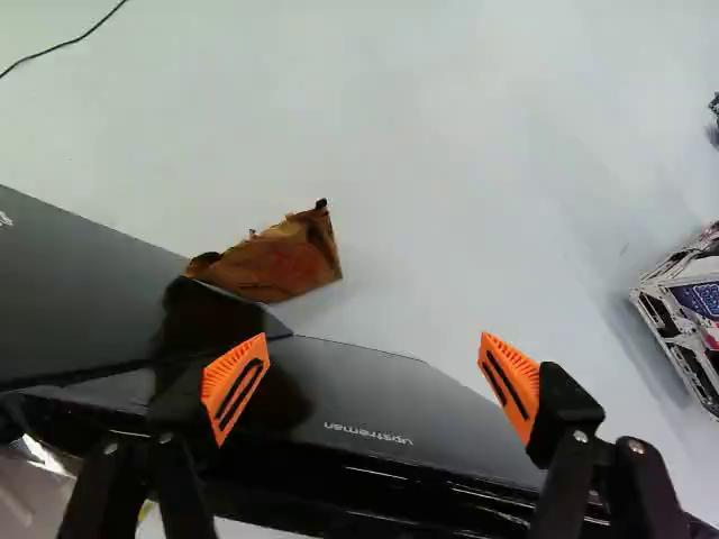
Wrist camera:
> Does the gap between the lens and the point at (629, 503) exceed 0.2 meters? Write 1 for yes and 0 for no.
0
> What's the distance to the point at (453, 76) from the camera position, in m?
Around 1.150 meters.
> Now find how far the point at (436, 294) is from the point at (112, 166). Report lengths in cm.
134.2 centimeters
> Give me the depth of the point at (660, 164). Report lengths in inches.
It's 44.2 inches away.
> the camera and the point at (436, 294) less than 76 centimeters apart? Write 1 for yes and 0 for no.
0
